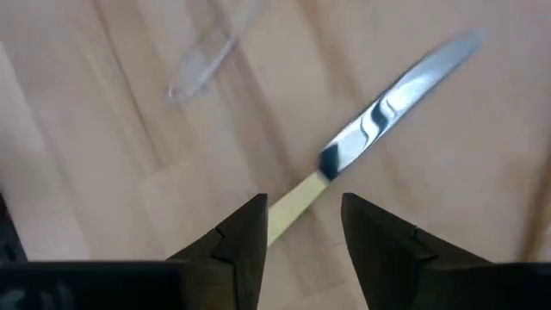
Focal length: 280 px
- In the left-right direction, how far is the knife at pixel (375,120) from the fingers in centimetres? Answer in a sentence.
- The lateral offset of the knife at pixel (375,120) from the gripper fingertips is 3.9 centimetres right.
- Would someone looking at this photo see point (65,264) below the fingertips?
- Yep.
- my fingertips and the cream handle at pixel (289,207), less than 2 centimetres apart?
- Nope
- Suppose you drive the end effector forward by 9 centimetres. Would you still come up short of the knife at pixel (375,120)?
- Nope
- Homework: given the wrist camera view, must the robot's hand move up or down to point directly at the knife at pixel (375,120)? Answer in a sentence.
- For the jaws to point directly at the knife at pixel (375,120), the camera frame direction is up.
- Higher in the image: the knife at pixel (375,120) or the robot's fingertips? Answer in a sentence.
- In the image, the knife at pixel (375,120) appears higher than the robot's fingertips.
